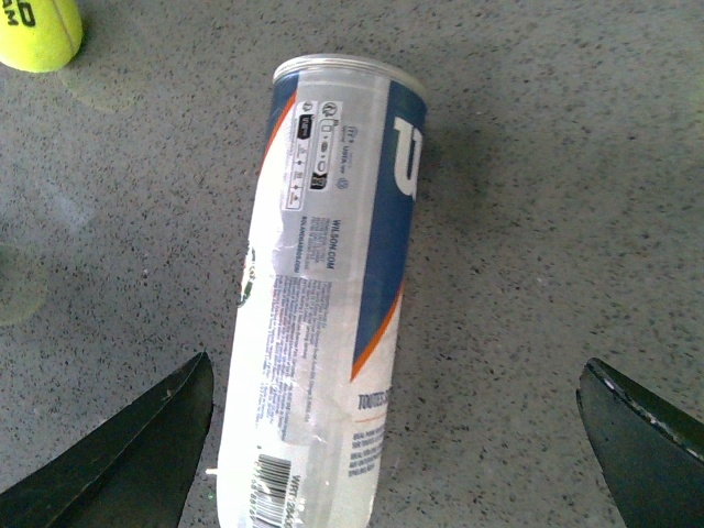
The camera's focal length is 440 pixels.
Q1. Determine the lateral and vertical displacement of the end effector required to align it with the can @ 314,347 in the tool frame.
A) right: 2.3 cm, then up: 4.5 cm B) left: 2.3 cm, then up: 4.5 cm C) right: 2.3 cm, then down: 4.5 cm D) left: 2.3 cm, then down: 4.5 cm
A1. D)

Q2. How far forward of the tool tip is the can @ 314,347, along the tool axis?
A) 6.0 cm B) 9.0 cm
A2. A)

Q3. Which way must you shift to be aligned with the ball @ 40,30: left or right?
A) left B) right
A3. A)

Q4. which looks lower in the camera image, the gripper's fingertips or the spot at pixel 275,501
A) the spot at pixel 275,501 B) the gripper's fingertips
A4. A)

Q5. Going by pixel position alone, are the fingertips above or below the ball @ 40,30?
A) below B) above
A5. A)

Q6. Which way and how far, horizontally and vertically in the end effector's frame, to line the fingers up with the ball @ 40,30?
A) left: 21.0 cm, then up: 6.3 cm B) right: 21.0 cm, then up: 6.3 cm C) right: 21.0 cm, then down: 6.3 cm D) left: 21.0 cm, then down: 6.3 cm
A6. A)

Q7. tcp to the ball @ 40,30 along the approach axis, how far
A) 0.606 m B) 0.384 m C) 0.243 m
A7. C)

